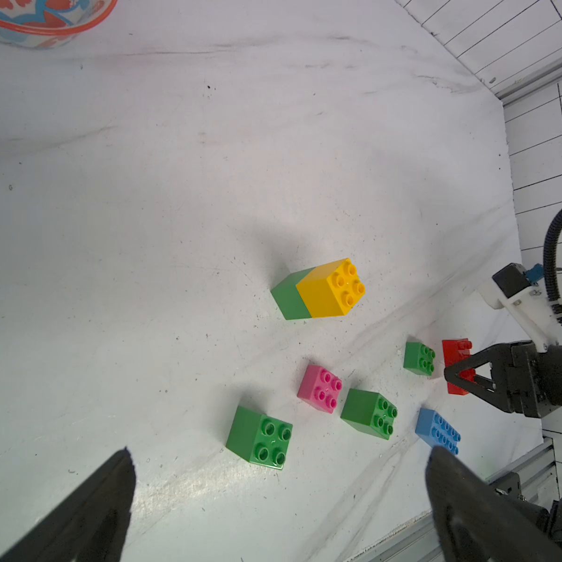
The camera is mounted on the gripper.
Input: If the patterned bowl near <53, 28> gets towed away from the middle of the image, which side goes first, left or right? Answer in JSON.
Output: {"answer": "left"}
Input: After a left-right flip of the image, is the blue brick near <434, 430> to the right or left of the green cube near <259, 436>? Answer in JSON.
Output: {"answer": "left"}
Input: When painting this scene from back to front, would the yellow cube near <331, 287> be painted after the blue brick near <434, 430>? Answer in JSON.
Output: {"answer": "yes"}
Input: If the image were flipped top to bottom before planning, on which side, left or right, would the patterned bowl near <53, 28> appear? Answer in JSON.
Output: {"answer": "left"}
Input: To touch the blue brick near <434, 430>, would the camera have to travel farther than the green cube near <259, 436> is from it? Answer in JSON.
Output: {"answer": "yes"}
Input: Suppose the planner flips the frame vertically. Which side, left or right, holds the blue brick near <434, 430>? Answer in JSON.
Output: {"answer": "right"}
